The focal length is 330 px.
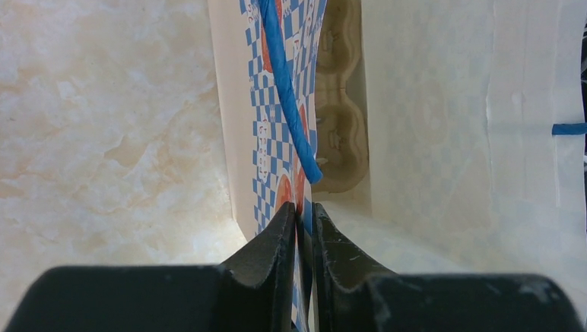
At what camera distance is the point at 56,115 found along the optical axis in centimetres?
32.1

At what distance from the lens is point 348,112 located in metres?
0.336

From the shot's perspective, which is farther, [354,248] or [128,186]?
[128,186]

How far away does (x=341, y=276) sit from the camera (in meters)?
0.069

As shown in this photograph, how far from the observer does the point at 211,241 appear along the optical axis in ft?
1.236

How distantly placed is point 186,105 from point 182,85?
0.022 m

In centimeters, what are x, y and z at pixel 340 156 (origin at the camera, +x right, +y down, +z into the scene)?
(4.9, -1.0, 34.5)

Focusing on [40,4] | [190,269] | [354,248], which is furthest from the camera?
[40,4]

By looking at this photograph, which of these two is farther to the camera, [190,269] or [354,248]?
[354,248]

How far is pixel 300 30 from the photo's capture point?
0.420ft

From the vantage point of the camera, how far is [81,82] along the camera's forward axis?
32.3cm

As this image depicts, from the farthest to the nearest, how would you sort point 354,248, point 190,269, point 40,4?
point 40,4 → point 354,248 → point 190,269

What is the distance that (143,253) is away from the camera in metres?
0.359

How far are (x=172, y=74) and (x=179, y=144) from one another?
73 millimetres

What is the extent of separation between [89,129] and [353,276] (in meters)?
0.344

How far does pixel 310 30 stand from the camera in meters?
0.125

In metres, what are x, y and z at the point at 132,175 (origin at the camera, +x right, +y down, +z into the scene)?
(-0.168, 0.010, 0.346)

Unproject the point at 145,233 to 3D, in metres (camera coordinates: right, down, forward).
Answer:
(-0.159, 0.073, 0.357)

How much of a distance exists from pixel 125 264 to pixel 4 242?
0.110 meters

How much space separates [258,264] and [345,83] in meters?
0.290

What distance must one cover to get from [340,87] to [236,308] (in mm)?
325

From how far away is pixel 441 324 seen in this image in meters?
0.029

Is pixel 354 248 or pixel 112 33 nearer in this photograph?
pixel 354 248
